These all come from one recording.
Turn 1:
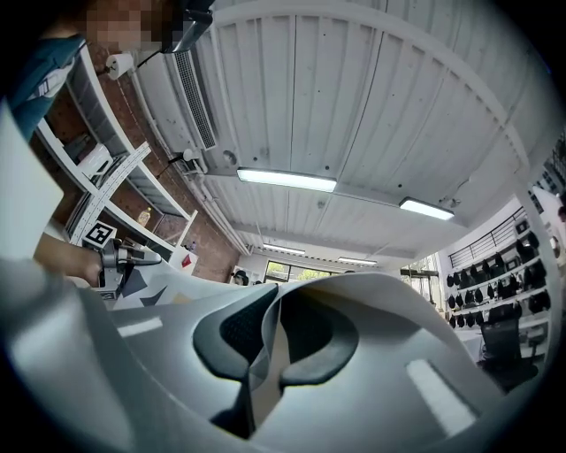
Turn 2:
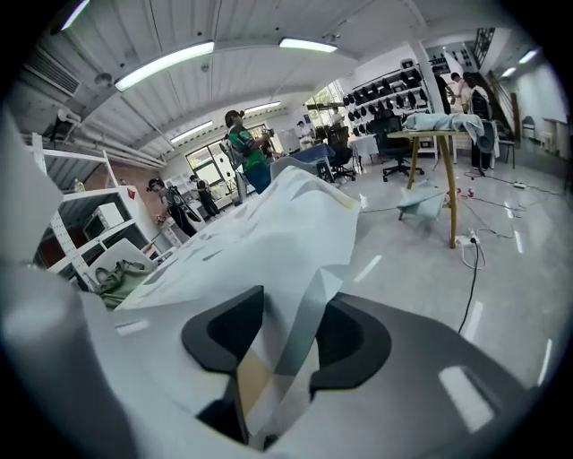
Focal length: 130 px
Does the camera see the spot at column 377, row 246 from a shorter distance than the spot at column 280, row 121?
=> Yes.
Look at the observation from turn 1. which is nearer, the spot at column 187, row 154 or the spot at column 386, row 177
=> The spot at column 187, row 154.
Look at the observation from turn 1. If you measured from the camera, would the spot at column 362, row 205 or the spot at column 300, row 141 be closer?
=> The spot at column 300, row 141.
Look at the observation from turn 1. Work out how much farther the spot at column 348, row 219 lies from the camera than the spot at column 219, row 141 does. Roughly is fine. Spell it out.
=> Ninety-four centimetres.
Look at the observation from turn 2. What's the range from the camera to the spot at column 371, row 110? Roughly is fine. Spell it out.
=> Two hundred thirty centimetres.
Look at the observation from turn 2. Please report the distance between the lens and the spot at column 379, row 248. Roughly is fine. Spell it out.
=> Eighty-nine centimetres.
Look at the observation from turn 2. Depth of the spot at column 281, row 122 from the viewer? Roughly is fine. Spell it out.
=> Four hundred eighty-seven centimetres.
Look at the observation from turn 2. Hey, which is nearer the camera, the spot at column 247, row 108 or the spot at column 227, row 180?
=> The spot at column 247, row 108.
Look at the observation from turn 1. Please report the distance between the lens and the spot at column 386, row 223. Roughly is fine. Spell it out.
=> Two hundred thirty-nine centimetres.
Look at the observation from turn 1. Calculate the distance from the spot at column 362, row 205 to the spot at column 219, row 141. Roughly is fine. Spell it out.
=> Two hundred fifty-three centimetres.
